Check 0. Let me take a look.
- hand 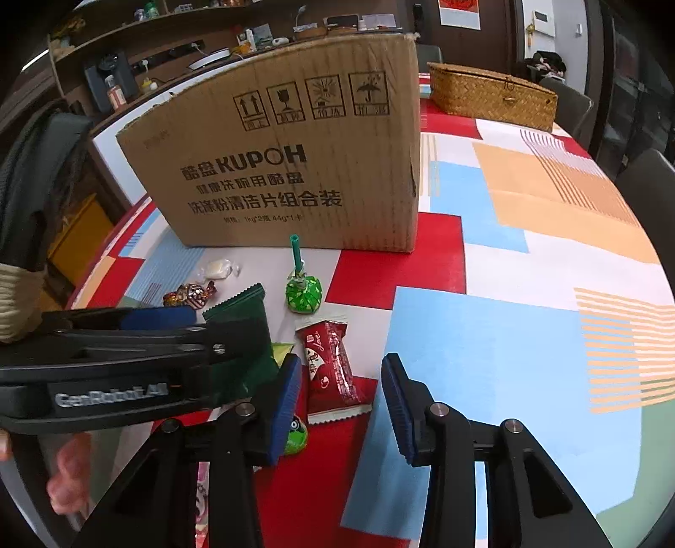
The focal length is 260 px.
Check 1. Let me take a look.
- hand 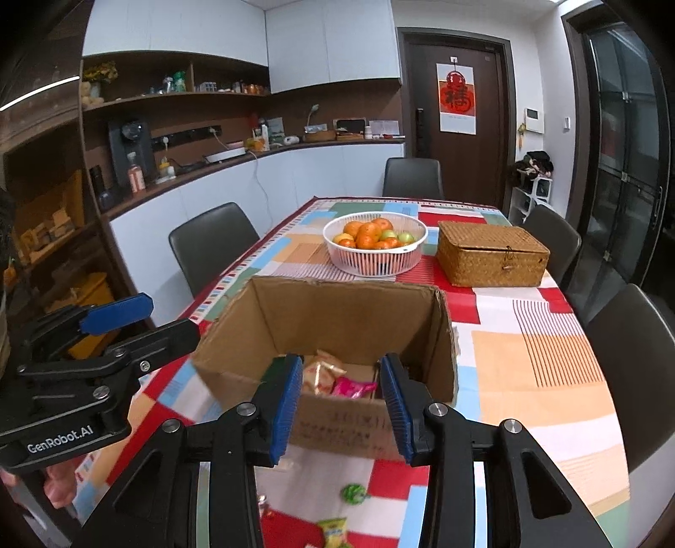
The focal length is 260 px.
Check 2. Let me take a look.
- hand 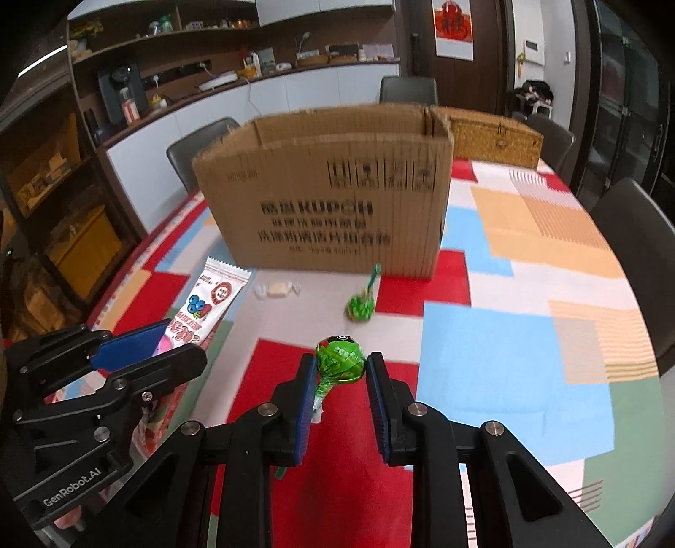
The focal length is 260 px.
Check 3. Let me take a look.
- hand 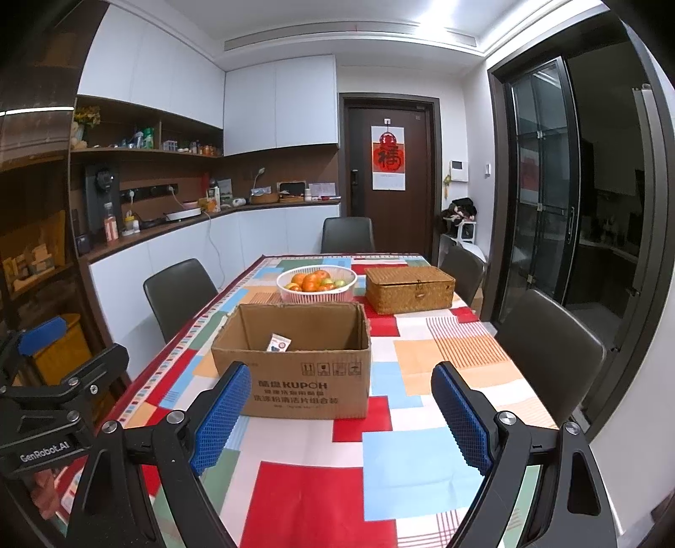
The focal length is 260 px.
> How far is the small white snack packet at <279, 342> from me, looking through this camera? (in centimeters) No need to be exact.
48
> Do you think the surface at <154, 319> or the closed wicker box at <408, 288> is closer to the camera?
closed wicker box at <408, 288>
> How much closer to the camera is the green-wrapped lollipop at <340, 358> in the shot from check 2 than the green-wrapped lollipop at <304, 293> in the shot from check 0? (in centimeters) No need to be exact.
5
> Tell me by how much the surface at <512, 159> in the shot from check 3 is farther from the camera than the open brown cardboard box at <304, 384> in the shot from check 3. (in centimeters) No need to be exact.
113
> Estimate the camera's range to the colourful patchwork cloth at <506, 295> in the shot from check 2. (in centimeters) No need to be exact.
24
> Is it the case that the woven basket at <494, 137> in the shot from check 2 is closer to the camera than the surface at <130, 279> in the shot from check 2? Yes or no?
no
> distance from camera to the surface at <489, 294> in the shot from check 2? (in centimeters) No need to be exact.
24
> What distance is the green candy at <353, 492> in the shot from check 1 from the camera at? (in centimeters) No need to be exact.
21
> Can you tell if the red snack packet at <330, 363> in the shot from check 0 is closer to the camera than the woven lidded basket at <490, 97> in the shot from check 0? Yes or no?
yes
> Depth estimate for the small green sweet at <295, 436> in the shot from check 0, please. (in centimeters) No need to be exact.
11
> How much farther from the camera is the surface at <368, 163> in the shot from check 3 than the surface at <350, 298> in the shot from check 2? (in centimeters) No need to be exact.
211
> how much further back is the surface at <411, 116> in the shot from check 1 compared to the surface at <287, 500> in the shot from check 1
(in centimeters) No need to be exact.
157
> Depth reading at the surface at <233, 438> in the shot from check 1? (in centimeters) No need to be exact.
6
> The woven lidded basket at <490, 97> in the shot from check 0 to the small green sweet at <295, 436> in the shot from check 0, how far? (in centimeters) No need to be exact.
56
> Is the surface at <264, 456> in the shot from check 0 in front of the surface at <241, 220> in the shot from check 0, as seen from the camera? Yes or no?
yes
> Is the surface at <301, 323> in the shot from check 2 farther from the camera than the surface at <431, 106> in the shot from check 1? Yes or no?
no
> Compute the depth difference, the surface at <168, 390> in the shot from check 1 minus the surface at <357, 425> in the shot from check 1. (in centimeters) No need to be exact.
15
